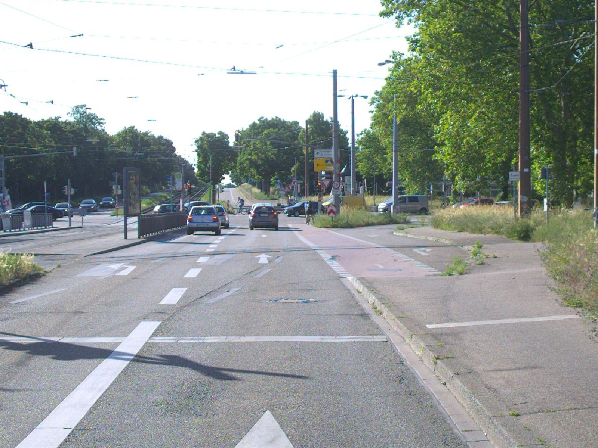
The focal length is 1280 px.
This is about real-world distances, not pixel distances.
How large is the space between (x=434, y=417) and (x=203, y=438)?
175 cm

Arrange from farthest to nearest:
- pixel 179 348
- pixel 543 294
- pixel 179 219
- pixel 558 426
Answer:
pixel 179 219, pixel 543 294, pixel 179 348, pixel 558 426

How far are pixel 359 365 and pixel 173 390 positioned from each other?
83.4 inches

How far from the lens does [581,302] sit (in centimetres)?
1531

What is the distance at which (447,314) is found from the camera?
15.3 meters

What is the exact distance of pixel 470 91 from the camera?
54.5 metres

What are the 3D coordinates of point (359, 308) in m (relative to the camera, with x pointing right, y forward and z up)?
(0.83, 17.62, -1.15)

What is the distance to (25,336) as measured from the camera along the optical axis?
1419 cm

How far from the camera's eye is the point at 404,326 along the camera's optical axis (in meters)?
15.1

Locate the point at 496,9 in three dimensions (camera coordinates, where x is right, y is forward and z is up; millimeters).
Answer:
(8627, 56073, 9319)

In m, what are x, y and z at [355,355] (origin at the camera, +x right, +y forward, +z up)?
(0.55, 12.43, -1.27)

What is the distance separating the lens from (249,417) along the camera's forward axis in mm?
8892

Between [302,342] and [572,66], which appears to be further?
[572,66]

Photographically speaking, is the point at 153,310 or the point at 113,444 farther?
the point at 153,310

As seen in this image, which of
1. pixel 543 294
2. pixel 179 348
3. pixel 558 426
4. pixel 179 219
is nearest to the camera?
pixel 558 426

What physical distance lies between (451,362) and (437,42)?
44144mm

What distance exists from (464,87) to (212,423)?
46.9 m

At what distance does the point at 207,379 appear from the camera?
1082cm

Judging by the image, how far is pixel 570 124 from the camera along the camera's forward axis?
58.5 meters

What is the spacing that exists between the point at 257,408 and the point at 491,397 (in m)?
1.67

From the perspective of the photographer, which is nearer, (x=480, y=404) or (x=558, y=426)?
(x=558, y=426)

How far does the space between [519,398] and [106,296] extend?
11532 mm

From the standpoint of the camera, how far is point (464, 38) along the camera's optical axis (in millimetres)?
53348
